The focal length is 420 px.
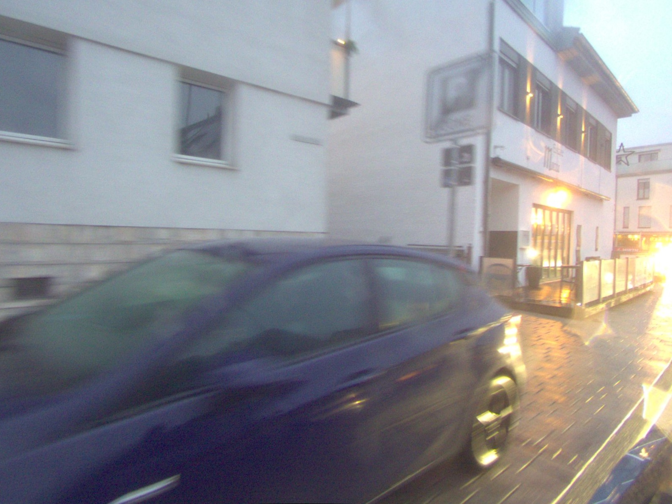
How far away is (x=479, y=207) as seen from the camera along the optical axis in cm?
998

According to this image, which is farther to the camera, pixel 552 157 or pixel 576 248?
pixel 576 248

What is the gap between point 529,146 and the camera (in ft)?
39.6

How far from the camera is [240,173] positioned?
5.61 meters

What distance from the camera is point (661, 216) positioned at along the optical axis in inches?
1955

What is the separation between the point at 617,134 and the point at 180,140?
2166 centimetres

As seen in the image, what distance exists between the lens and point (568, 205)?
49.5 feet

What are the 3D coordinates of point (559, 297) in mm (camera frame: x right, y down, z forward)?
(4883, 971, 9604)

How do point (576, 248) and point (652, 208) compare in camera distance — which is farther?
point (652, 208)

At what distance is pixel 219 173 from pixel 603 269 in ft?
27.7

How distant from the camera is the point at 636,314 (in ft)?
30.6

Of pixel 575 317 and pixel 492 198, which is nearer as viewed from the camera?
pixel 575 317

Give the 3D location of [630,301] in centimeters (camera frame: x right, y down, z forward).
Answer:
(738, 119, 1115)

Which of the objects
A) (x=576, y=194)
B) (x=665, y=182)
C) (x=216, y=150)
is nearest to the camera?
(x=216, y=150)

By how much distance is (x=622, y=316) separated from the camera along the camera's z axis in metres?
8.96

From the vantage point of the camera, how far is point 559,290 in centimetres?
1098

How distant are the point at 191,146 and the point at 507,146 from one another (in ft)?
27.8

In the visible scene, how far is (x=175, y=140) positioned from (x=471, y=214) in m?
7.14

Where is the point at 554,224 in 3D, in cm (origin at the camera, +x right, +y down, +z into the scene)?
(708, -86, 1419)

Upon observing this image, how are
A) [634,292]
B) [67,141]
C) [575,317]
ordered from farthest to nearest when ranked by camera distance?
[634,292] → [575,317] → [67,141]

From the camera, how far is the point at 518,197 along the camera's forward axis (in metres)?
12.0

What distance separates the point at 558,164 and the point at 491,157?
5.28m

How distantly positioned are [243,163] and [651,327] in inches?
303
